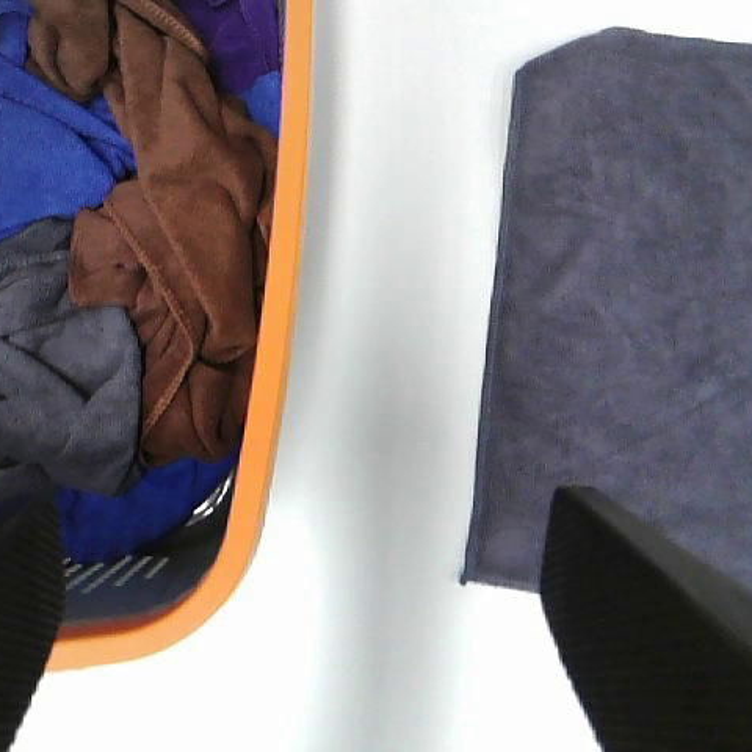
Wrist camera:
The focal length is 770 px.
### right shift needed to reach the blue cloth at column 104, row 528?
No.

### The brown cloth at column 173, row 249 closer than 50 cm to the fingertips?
Yes.

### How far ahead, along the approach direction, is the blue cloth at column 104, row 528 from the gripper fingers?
21.1 cm.

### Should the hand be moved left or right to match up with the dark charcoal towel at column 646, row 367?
Right.

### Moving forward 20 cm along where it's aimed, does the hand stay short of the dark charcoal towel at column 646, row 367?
Yes.

